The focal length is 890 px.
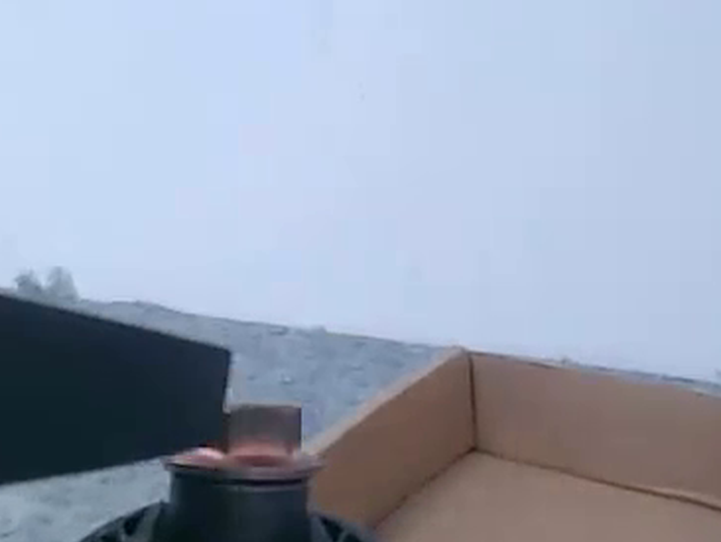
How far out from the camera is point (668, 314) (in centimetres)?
45.6

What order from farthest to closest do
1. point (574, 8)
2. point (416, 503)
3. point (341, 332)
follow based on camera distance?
point (341, 332), point (574, 8), point (416, 503)

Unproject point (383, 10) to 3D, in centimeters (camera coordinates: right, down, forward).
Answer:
(1.1, -12.9, 45.9)

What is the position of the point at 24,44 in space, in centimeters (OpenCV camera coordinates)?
(-20.0, -13.5, 53.0)

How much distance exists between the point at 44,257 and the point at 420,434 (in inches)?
13.41

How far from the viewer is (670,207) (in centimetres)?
44.2

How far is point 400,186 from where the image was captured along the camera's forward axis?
48.2cm

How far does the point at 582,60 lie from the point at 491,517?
229 millimetres

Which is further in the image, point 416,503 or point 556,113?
point 556,113

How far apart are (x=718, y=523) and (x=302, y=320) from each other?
0.267 m

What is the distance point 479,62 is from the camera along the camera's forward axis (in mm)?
452

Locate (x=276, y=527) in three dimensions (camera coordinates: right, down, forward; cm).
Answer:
(-1.1, 3.3, 11.1)

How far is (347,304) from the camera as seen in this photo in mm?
511

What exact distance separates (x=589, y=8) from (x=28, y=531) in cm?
33.2

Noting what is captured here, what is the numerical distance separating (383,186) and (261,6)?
11.3 centimetres

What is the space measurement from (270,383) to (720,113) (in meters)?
0.242

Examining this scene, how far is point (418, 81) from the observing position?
0.464m

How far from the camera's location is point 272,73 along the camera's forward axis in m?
0.487

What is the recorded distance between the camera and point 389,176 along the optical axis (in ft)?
1.583

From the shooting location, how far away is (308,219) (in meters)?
0.505

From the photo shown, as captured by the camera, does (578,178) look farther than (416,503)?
Yes

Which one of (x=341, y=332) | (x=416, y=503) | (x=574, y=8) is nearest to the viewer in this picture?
(x=416, y=503)

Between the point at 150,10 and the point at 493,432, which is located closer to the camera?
the point at 493,432
